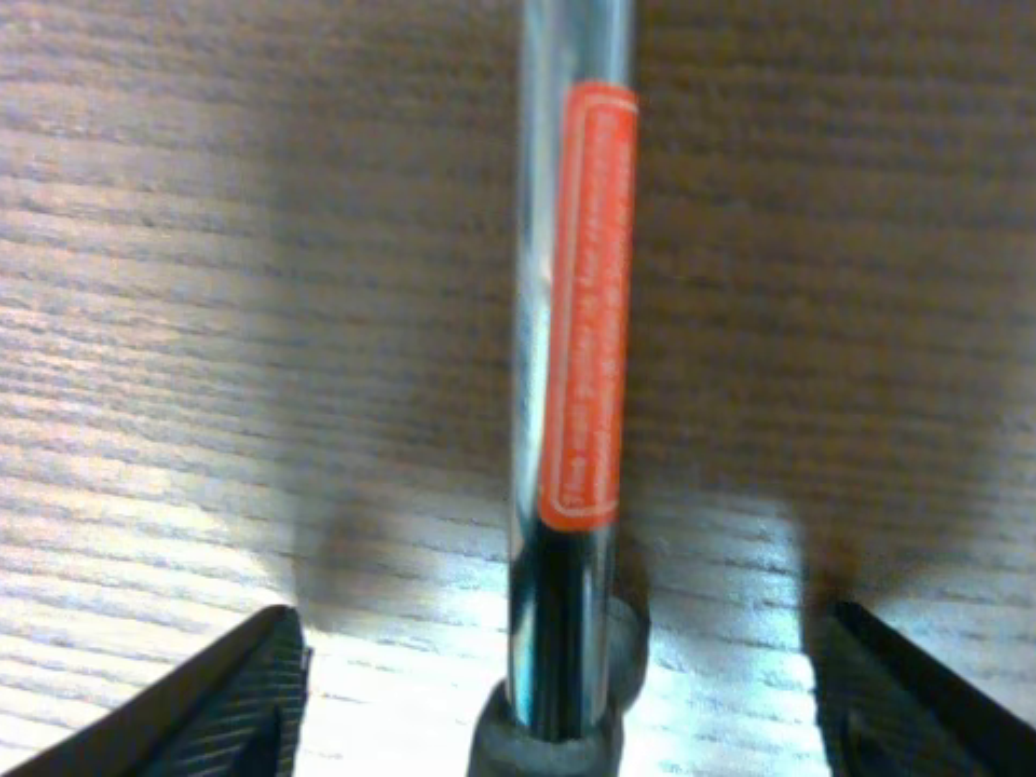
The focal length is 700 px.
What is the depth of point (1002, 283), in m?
0.078
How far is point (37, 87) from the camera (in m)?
0.082
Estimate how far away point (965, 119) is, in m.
0.073
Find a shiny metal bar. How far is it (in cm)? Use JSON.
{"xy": [549, 624], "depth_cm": 6.0}
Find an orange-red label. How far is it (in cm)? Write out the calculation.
Position in the image: (581, 434)
Opposite edges: (576, 530), (600, 82)
Size in the image = √((600 - 576)² + (530 - 82)²) = 449 px
Physical size ≈ 3.5 cm
Distance = focal length × physical size / size in the image = 700 × 3.5 / 449 = 5.5 cm
